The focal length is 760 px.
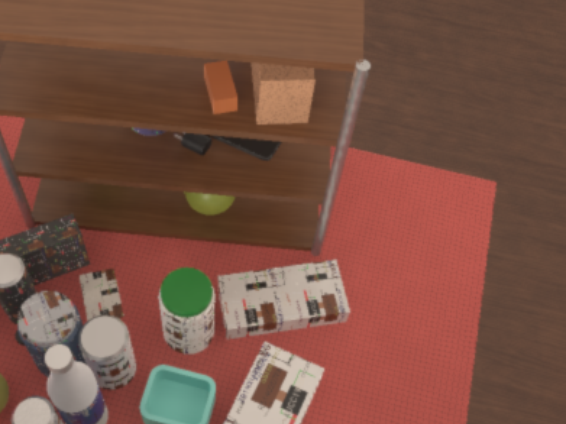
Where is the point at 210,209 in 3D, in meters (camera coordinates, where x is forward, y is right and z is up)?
(1.171, -0.112, 0.004)

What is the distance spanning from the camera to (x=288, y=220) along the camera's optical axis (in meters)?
1.22

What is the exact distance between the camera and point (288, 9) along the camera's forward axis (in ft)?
2.92

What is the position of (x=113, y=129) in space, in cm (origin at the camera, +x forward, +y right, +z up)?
(112.0, -25.2, 12.3)

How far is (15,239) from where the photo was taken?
106.9 cm

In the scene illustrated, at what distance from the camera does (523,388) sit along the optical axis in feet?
6.96

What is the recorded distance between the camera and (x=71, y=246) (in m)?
1.10

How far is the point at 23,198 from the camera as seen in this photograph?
1.12 metres

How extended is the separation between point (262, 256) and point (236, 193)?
0.510 feet

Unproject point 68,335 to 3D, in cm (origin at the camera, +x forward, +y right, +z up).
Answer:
(96.5, -27.9, -16.0)

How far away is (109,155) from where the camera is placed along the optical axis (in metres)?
1.09

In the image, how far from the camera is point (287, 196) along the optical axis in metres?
1.08

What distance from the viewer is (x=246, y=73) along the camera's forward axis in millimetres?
1015
